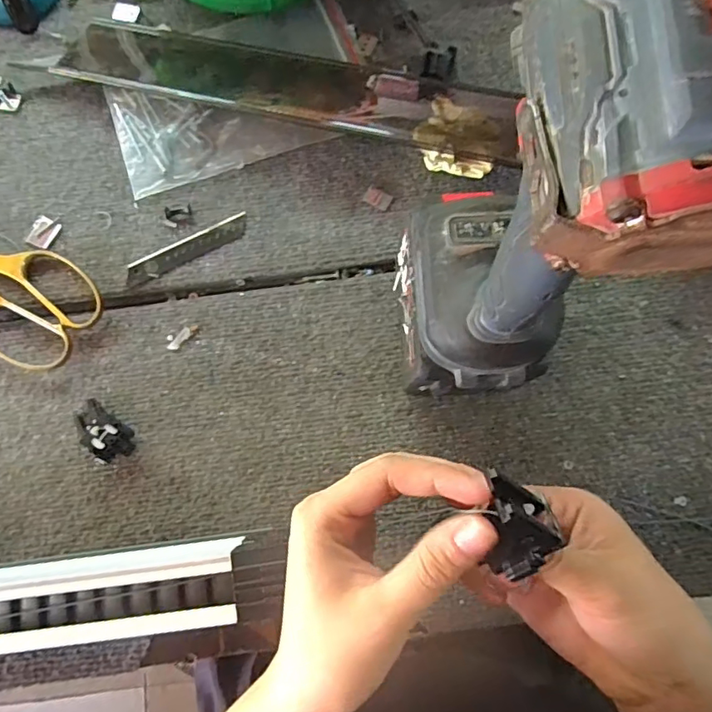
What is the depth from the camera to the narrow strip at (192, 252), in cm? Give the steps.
Opposite edges: (126, 279), (247, 222)
Actual span parallel to the image plane ≈ 10.4 cm
Span in the image = √((247 − 126)² + (279 − 222)²) = 134 px
Focal length ≈ 520 px
Distance from the camera = focal length × actual span ÷ span in the image = 520 × 10.4 ÷ 134 = 40.4 cm
